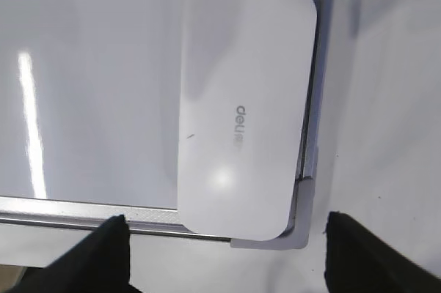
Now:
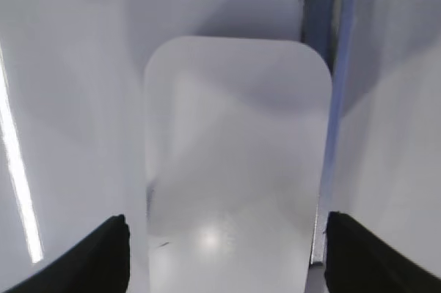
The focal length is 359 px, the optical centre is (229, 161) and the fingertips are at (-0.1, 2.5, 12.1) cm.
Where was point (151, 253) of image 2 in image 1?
[180, 145]
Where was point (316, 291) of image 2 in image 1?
[305, 204]
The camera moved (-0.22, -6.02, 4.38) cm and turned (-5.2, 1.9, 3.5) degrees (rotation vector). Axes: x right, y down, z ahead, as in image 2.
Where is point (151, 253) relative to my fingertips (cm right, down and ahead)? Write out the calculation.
Same point in image 1: (180, 145)
Lens distortion: small
Without the rotation = (180, 145) rotated by (5.2, -1.9, -3.5) degrees = (165, 115)
Shift in y = 115 - 253 = -138 px
Pixels from centre = 115 - 161 = -46 px
Depth = (focal length * move down - pixels from centre * move ahead) / shift = (359 * (-6.02) - (-46) * 4.38) / (-138) = (-2161.18 - (-201.48)) / (-138) = -1959.7 / (-138) = 14.2 cm
Right of the camera = (x - centre x) * depth / focal length = (151 - 229) * 14.2 / 359 = -3.1 cm
Down from the camera = (y - centre y) * depth / focal length = (253 - 161) * 14.2 / 359 = 3.6 cm
Offset = (right, down, depth) - fingertips = (-3.1, 3.6, 14.2) - (-0.1, 2.5, 12.1) = (-3.0, 1.1, 2.1) cm
Between the fingers? no
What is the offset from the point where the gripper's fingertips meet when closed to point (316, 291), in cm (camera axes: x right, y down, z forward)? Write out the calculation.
Same point in image 1: (305, 204)
Lens distortion: small
Without the rotation = (305, 204) rotated by (5.2, -1.9, -3.5) degrees = (294, 167)
Shift in y = 167 - 291 = -124 px
Pixels from centre = 167 - 161 = 6 px
Depth = (focal length * move down - pixels from centre * move ahead) / shift = (359 * (-6.02) - 6 * 4.38) / (-124) = (-2161.18 - 26.28) / (-124) = -2187.46 / (-124) = 17.6 cm
Right of the camera = (x - centre x) * depth / focal length = (316 - 229) * 17.6 / 359 = 4.3 cm
Down from the camera = (y - centre y) * depth / focal length = (291 - 161) * 17.6 / 359 = 6.4 cm
Offset = (right, down, depth) - fingertips = (4.3, 6.4, 17.6) - (-0.1, 2.5, 12.1) = (4.4, 3.9, 5.5) cm
Between the fingers? no
